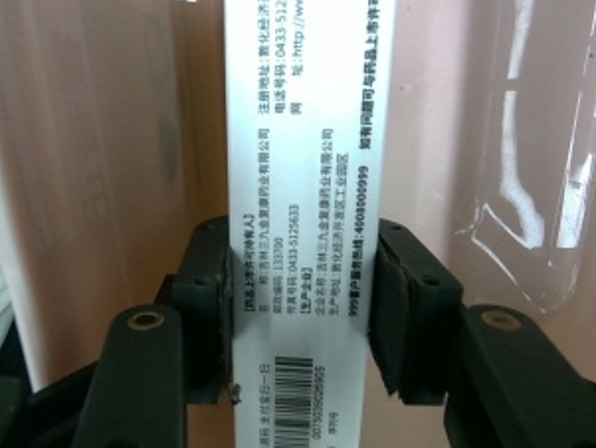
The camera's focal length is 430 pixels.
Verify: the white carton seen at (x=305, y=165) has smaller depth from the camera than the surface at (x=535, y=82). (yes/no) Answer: yes
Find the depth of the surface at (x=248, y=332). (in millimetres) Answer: about 79 millimetres
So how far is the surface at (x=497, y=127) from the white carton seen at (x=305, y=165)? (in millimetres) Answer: about 128 millimetres
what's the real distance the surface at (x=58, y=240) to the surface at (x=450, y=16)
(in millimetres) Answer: about 153 millimetres
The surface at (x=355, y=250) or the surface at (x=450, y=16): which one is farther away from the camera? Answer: the surface at (x=450, y=16)
